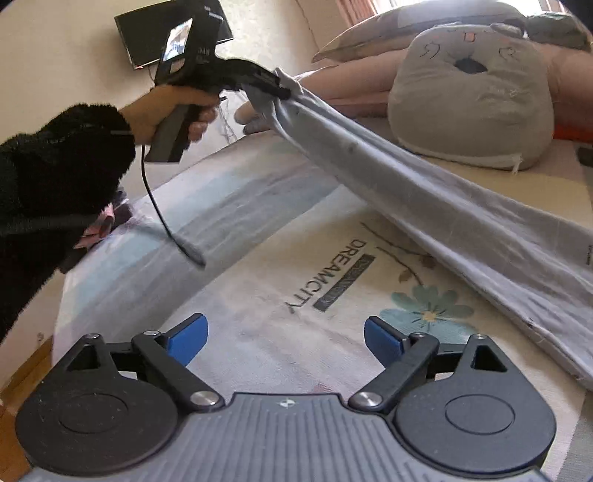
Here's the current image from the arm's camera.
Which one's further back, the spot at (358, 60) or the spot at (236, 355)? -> It's the spot at (358, 60).
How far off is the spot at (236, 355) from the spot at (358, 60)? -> 79.4 cm or so.
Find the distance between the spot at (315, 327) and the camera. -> The depth is 20.5 cm.
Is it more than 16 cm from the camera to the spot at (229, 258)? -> Yes.
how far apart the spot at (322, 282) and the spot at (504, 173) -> I'd say 28.7 cm.
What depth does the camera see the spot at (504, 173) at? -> I'd estimate 26.8 cm.
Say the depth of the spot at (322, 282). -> About 24.2 cm.
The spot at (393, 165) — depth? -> The camera is 24.4 cm from the spot at (393, 165).
